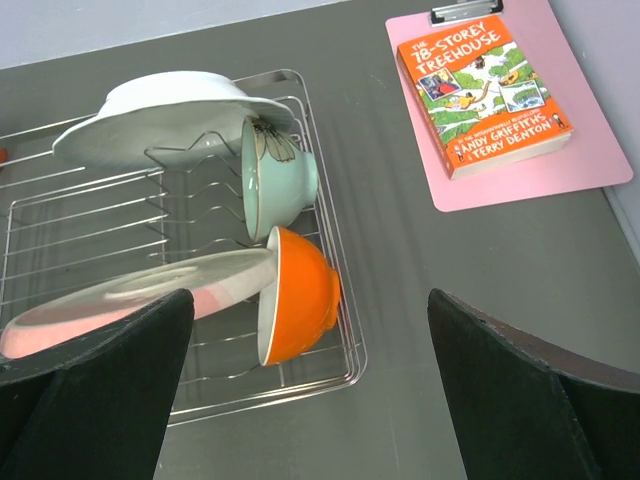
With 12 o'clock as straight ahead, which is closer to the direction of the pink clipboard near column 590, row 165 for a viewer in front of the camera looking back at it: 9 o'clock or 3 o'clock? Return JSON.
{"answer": "9 o'clock"}

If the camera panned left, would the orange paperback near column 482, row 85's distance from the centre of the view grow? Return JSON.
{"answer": "yes"}

